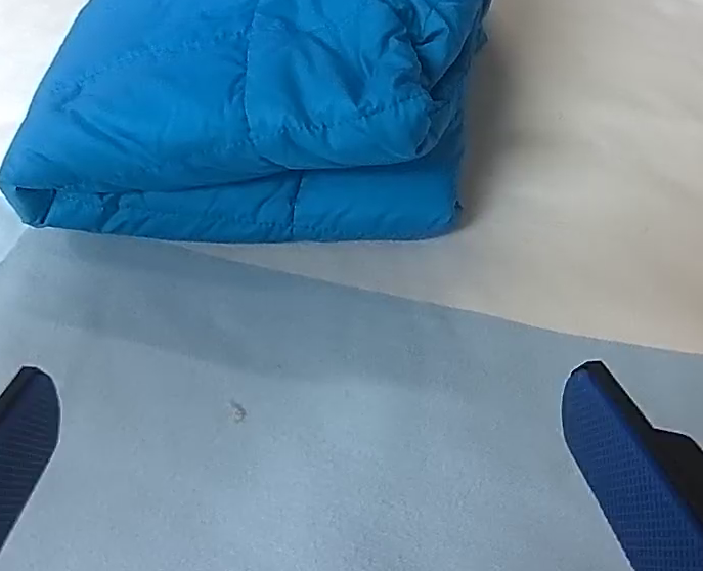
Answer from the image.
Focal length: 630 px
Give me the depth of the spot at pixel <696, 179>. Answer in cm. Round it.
about 29cm

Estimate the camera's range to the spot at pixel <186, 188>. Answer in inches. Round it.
about 11in

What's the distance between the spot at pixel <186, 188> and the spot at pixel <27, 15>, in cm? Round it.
about 36cm

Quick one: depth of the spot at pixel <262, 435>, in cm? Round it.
about 24cm

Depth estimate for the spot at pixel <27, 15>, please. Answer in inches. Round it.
about 19in

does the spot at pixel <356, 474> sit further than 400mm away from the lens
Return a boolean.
false

